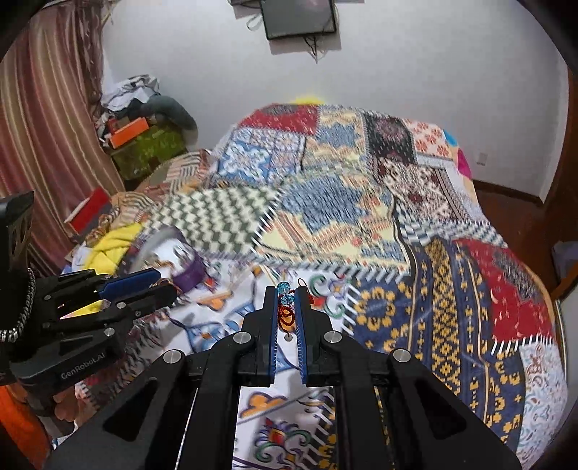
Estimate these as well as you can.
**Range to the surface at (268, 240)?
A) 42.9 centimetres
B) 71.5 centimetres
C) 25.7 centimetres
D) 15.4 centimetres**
C

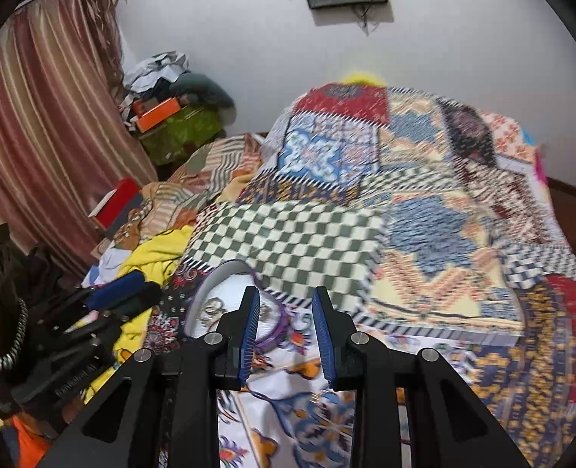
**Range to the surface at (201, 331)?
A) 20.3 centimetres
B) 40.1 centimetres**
A

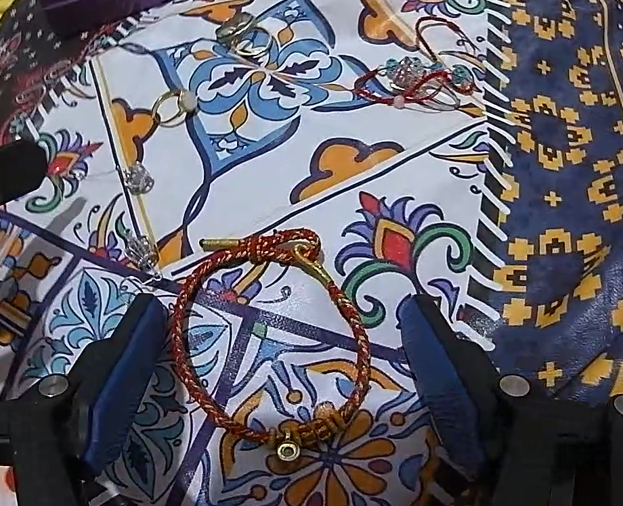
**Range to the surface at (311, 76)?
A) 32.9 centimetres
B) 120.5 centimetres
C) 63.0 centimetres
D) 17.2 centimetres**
D

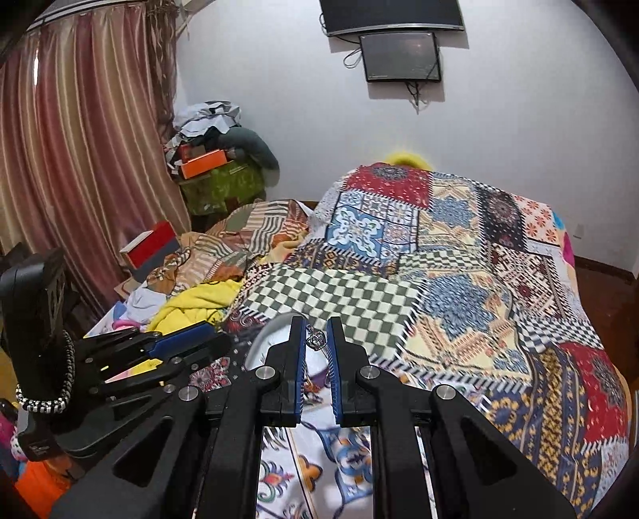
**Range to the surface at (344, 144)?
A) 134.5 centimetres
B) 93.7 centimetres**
A

